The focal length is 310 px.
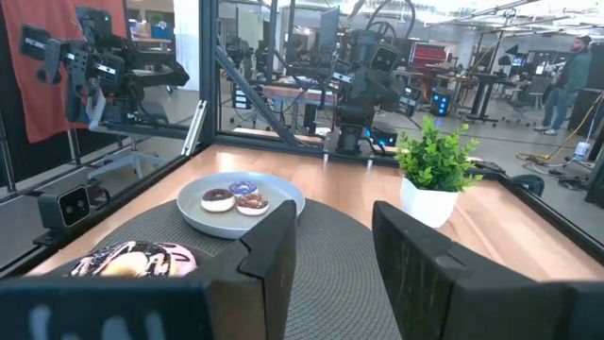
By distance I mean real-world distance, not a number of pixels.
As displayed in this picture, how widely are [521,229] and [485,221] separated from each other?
0.056 metres

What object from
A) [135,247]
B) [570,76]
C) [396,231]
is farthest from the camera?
[570,76]

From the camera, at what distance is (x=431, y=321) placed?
0.068 m

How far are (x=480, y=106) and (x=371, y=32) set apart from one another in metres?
3.581

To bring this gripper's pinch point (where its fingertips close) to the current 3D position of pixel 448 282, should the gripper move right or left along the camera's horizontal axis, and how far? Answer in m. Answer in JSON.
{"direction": "right", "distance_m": 0.019}

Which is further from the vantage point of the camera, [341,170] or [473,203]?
[341,170]

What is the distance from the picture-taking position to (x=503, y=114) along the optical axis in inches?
140.34

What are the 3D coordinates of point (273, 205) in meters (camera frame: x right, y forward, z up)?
(-0.045, 0.492, -0.055)

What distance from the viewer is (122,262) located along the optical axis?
0.839 ft

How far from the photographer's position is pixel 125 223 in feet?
1.349

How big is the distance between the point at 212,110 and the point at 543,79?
403.7 cm

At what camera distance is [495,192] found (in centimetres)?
66.6

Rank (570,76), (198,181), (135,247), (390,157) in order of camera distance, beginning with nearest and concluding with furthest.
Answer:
(135,247)
(198,181)
(390,157)
(570,76)

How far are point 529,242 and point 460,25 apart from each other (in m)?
3.621

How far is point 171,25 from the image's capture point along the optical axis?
10.675 ft

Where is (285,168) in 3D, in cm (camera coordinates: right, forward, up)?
(-3.4, 66.9, 0.4)

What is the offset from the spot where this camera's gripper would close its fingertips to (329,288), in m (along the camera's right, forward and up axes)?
(0.021, 0.228, -0.111)

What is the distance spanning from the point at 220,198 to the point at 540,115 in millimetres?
4214

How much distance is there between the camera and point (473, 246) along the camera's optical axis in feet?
1.468

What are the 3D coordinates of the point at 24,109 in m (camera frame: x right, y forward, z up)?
(-1.848, 2.035, 0.409)

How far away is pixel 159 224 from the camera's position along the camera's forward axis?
1.368 ft

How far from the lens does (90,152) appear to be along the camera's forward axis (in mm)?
2678

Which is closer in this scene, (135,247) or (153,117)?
(135,247)

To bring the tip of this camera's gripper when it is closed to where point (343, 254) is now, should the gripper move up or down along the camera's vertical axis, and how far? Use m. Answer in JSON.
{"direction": "down", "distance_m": 0.090}

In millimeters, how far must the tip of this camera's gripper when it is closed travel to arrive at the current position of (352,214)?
406

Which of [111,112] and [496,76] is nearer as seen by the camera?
[111,112]

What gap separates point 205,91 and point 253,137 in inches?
6.40
